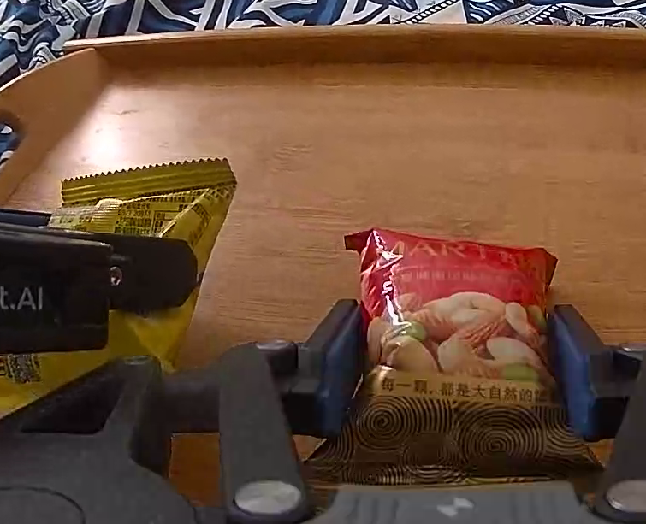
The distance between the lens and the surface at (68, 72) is 33 cm.
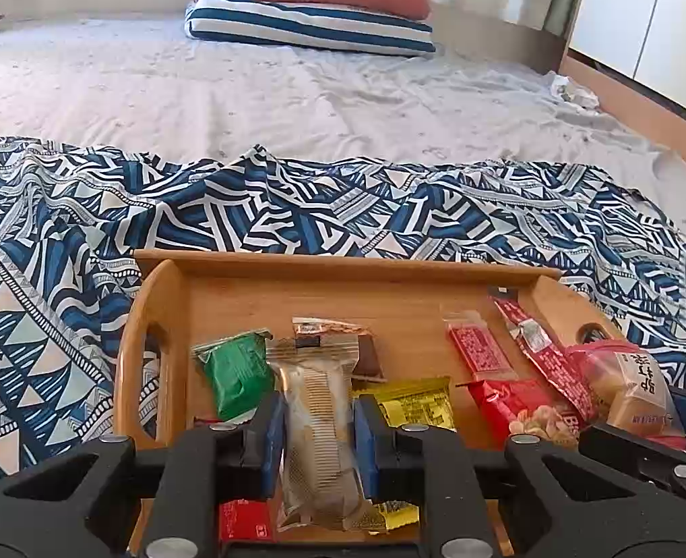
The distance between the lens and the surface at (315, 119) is 72 cm.
